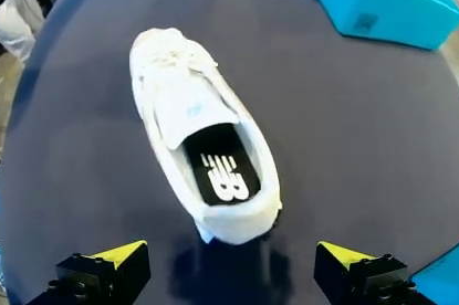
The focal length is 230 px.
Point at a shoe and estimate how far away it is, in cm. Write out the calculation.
Position in the image: (197, 126)
Endpoints: (156, 159), (247, 109)
Apparent span = √((247 - 156)² + (159 - 109)²) = 104 px
Real span ≈ 8.3 cm
Distance = focal length · real span / apparent span = 230 · 8.3 / 104 = 18.4 cm
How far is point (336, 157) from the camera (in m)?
0.276
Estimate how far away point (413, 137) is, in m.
0.288
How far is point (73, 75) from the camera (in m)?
0.307
